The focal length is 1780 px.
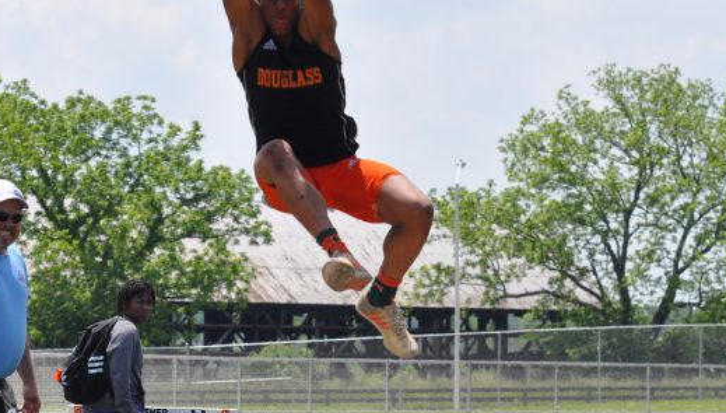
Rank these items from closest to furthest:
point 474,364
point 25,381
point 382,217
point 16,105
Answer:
point 382,217, point 25,381, point 474,364, point 16,105

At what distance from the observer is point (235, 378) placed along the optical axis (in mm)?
49237

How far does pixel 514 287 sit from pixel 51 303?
1954 centimetres

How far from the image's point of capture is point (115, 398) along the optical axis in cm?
1388

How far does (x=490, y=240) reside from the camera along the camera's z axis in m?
65.3

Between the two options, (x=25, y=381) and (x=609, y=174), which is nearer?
(x=25, y=381)

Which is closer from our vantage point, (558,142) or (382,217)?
(382,217)

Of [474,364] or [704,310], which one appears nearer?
[474,364]

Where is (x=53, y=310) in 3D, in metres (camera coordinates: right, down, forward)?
(-10.22, 3.42, 58.28)

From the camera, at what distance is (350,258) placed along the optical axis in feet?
16.0

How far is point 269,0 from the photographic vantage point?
4855 millimetres

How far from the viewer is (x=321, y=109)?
16.3 feet

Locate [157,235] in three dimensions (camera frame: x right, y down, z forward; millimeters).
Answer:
(-7135, 1019, 61361)

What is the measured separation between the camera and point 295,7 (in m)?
4.87

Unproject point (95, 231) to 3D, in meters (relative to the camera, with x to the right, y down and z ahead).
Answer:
(-9.19, 0.87, 60.72)

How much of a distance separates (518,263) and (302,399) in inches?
722

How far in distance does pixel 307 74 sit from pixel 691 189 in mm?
62630

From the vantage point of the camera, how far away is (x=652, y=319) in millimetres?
67526

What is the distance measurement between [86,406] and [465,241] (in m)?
51.6

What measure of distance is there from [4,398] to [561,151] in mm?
56129

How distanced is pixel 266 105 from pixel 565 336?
49.0 metres

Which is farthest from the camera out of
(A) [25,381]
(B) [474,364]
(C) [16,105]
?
(C) [16,105]

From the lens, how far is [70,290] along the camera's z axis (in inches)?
2304
